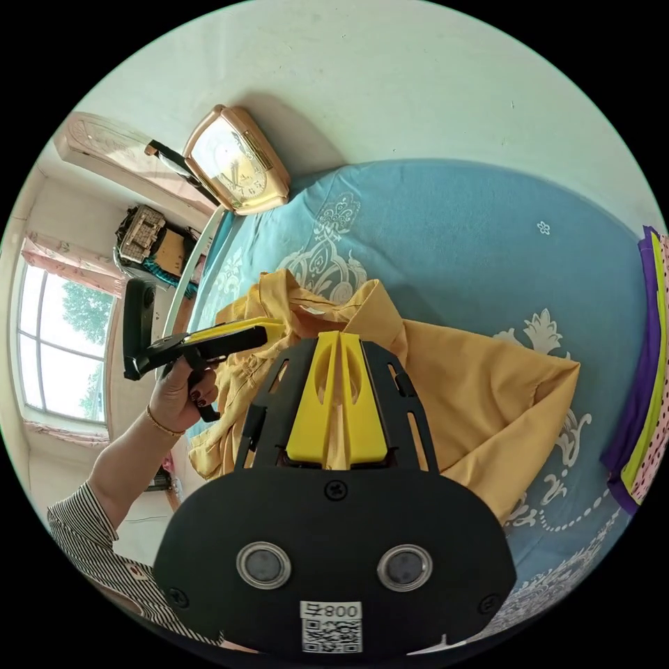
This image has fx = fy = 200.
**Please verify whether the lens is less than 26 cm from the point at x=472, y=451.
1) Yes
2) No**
1

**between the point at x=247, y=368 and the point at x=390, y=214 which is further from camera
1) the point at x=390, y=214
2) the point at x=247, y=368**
2

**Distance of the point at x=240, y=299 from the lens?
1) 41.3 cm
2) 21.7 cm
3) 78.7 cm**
1

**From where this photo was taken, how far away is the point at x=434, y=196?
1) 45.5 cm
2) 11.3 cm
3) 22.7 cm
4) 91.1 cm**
3

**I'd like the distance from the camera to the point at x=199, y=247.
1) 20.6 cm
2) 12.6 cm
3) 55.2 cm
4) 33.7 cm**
3

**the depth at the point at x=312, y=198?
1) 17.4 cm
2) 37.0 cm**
2

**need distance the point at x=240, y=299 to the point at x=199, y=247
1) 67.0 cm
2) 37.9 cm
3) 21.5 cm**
2

